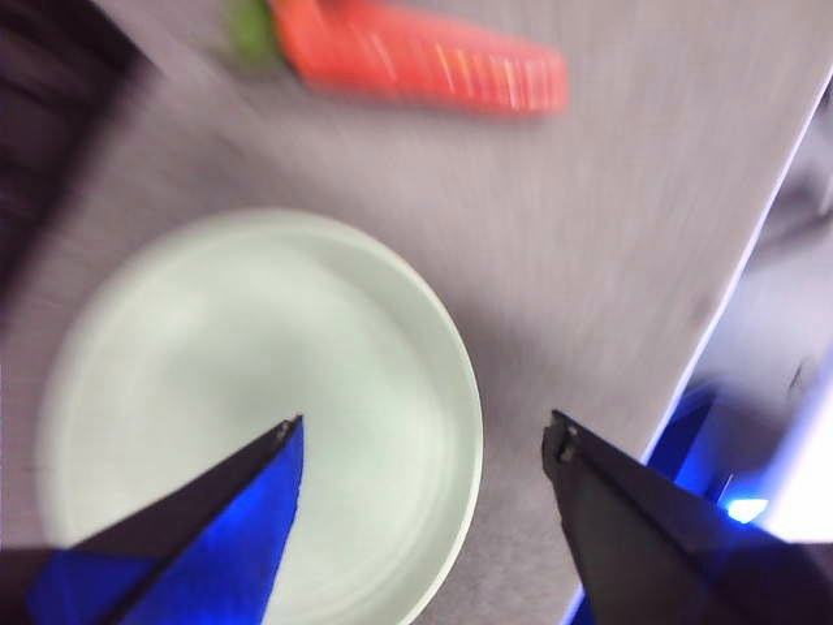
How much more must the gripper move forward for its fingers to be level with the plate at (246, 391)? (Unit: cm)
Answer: 14.1
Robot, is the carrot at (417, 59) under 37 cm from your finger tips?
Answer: Yes.
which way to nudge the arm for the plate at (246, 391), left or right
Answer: left
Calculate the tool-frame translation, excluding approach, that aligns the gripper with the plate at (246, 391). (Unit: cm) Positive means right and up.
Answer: (-8.7, -6.4)
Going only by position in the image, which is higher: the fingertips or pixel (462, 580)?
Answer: The fingertips.
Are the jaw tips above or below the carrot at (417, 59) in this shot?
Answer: Below.
